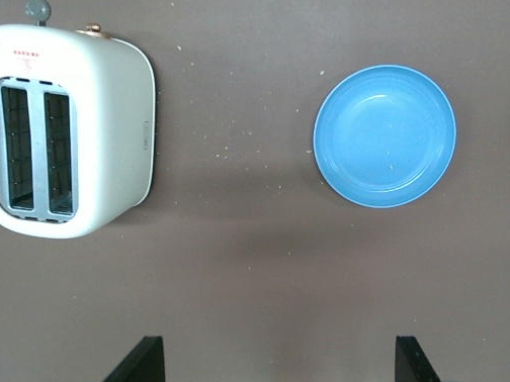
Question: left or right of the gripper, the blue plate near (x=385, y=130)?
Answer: Right

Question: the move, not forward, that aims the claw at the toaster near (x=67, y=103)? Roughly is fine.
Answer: 0.25 meters left, then 0.14 meters up

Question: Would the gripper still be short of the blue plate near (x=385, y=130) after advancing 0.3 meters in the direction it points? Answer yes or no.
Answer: Yes

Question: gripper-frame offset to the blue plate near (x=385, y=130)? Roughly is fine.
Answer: 0.12 meters right, then 0.12 meters up, then 0.41 meters forward

